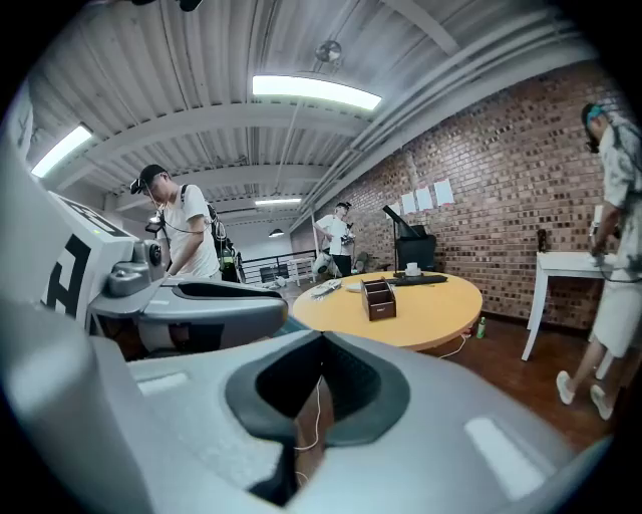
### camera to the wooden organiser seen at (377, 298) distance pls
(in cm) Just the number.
56.2

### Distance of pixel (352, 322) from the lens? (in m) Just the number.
0.531

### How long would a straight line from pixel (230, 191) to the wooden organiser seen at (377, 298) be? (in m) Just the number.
4.771

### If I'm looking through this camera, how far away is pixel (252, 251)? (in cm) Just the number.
521.3

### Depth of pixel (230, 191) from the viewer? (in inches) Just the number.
148.8

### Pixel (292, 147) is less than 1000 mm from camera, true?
Nope

